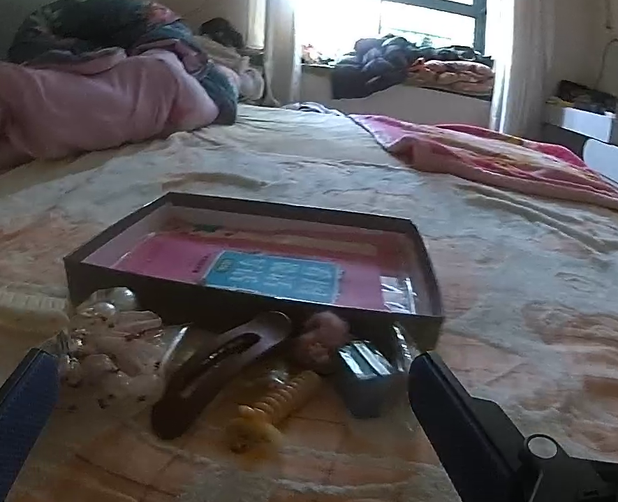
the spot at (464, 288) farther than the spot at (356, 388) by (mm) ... 192
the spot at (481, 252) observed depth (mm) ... 527
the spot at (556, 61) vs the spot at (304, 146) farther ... spot at (556, 61)
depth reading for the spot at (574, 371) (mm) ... 296
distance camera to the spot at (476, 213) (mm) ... 681
